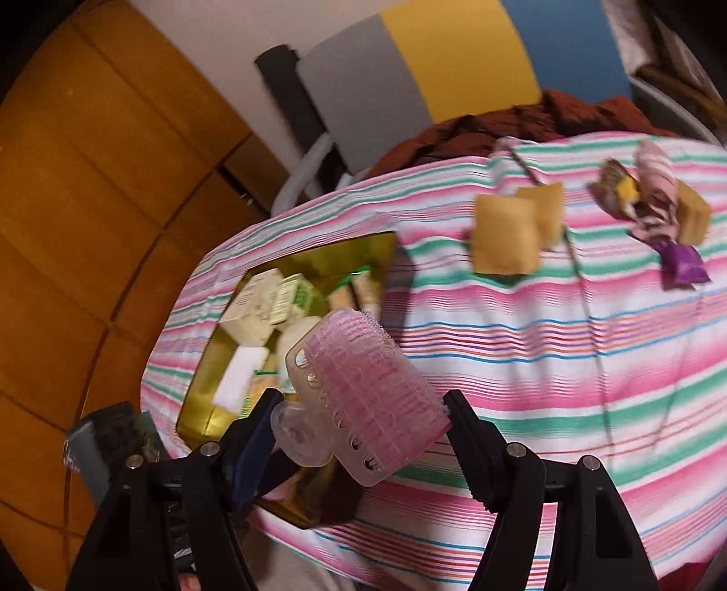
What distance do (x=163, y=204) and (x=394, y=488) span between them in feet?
3.568

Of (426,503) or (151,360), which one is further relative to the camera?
(151,360)

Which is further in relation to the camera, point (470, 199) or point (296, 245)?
point (296, 245)

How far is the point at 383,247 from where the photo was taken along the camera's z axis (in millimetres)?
289

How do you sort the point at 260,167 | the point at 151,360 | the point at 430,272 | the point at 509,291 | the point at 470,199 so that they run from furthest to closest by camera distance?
the point at 260,167 → the point at 151,360 → the point at 470,199 → the point at 430,272 → the point at 509,291

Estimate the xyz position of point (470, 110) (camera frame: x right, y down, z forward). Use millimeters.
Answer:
(334, -638, 637)

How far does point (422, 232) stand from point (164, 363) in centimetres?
63.0

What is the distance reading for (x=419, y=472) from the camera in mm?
184

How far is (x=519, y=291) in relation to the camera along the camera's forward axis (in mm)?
221

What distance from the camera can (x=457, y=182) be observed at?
13.41 inches

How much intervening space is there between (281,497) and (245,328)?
195 millimetres

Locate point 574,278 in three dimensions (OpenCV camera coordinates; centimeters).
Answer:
(18.6, -3.5, 19.2)

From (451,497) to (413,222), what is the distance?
29.2 cm

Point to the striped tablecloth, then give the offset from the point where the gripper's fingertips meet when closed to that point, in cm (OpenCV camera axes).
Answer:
[545, 341], offset (14.1, -1.9, 5.3)

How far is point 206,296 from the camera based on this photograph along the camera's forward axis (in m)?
0.586

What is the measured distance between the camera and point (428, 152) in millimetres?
547

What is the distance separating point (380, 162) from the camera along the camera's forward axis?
0.672 meters

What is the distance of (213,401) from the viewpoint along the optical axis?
1.061 ft

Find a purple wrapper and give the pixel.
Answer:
(684,261)

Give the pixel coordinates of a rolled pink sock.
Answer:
(654, 181)
